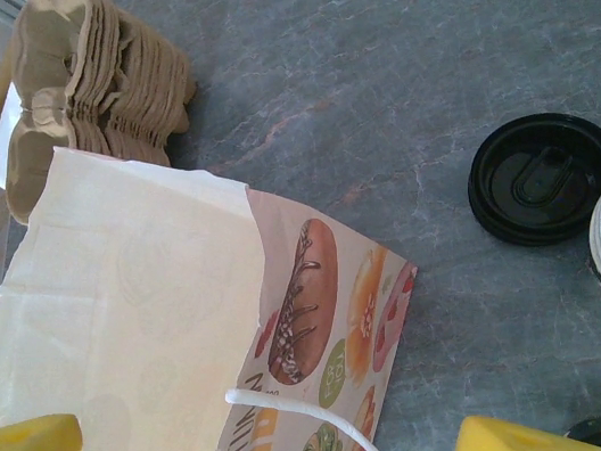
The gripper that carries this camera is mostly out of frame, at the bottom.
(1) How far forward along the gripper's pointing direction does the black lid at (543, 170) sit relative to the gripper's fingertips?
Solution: 0.245 m
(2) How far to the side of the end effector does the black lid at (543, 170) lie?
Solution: right 0.195 m
